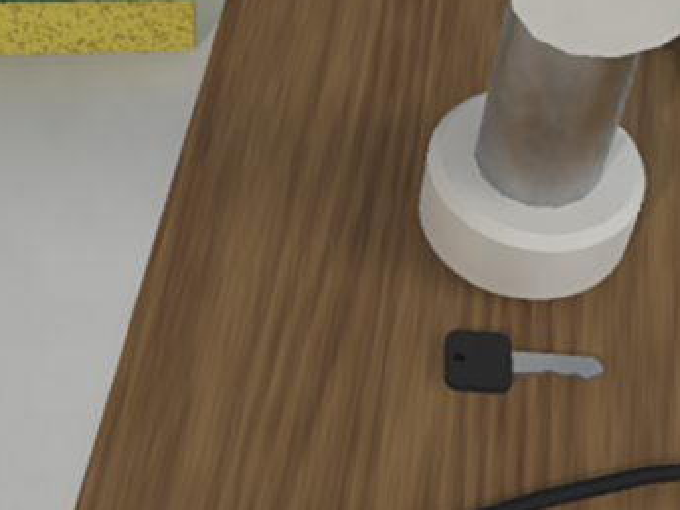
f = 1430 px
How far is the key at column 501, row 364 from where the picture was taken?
48.3 centimeters
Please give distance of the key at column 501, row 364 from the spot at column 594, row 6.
13.5 centimeters
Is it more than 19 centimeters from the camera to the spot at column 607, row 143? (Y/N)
Y
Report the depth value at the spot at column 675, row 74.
58.0 centimeters
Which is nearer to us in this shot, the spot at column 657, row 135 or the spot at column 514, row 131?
the spot at column 514, row 131
